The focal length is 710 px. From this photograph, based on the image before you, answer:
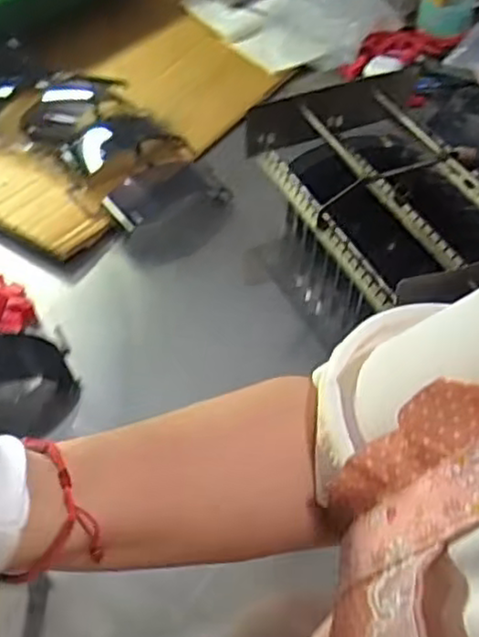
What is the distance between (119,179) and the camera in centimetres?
85.9

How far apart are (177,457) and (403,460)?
99 mm

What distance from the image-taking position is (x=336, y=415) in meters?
0.354

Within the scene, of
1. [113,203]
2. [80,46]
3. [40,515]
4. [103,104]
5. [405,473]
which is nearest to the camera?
[40,515]

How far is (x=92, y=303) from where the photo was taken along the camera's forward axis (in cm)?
75.3

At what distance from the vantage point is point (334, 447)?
1.145 feet

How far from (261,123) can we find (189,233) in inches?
5.96

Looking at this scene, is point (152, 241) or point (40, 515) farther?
point (152, 241)

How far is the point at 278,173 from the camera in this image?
2.534 feet

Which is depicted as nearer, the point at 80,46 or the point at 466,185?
the point at 466,185

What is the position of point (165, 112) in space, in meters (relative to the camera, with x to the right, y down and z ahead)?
(-0.105, -0.290, 0.995)

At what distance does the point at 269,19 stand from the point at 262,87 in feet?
0.456

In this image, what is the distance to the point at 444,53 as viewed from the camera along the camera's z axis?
111.4 cm

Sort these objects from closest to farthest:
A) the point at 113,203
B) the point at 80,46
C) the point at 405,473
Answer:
the point at 405,473 → the point at 113,203 → the point at 80,46

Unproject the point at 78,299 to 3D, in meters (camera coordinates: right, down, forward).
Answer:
(-0.172, -0.020, 0.743)

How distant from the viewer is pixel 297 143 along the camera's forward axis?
83.0cm

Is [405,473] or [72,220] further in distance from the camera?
[72,220]

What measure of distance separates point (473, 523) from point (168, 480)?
4.96 inches

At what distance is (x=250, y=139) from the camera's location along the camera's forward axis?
0.809 meters

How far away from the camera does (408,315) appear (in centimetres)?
39.8

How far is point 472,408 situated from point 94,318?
53.5 centimetres

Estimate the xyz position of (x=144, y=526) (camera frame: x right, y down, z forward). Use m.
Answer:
(-0.041, 0.090, 0.303)

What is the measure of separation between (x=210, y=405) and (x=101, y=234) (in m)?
0.470
